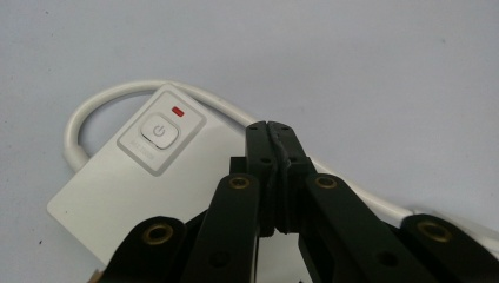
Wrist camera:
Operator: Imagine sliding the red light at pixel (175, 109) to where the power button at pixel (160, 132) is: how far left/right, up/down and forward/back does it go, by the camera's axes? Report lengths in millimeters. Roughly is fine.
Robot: left 6 / down 12 / back 5
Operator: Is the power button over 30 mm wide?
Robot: no
